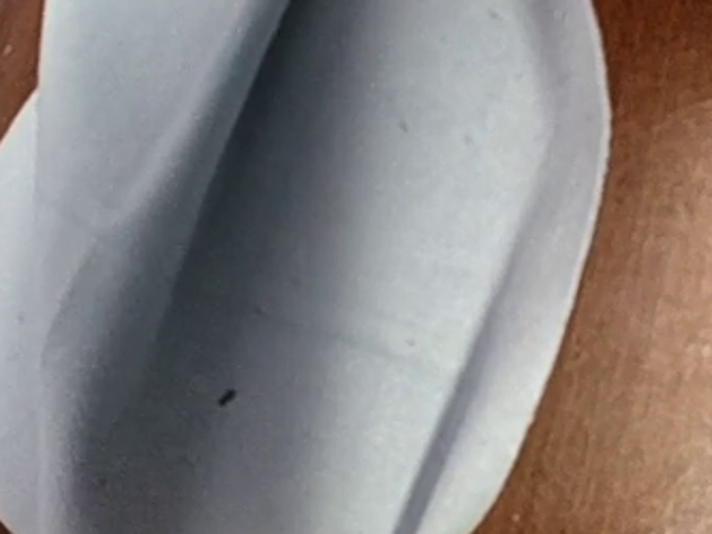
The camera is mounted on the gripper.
Q1. What distance is point (107, 385) from the camera at?
[1] 1.7 centimetres [2] 5.9 centimetres [3] 3.2 centimetres [4] 11.0 centimetres
A1. [4]

Q2. What depth does the camera see point (413, 184) at?
[1] 10.4 centimetres [2] 19.0 centimetres
A2. [1]

Q3. Does the gap between the lens and point (462, 210) exceed 5.4 centimetres?
[1] No [2] Yes
A3. [2]

Q4. distance from camera to point (659, 114)?
[1] 9.9 centimetres [2] 6.8 centimetres
A4. [1]

Q5. How far is point (107, 385) located from point (659, 114)?
[1] 9.5 centimetres [2] 14.7 centimetres [3] 22.9 centimetres
A5. [1]

